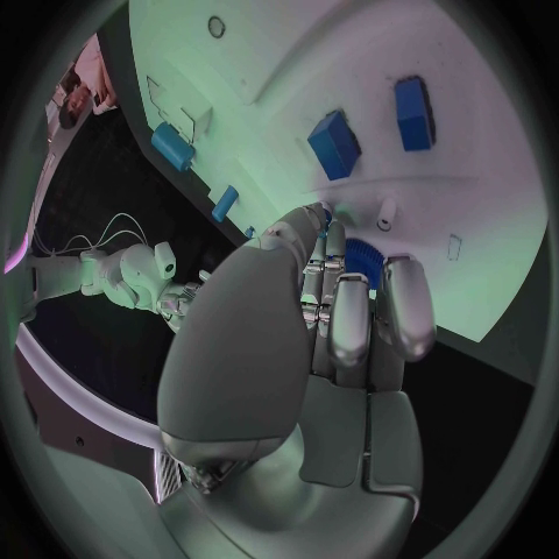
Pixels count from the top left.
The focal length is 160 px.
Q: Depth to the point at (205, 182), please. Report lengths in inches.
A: 9.3in
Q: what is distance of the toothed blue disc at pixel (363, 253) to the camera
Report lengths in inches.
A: 4.9in
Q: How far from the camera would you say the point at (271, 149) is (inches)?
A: 4.0in
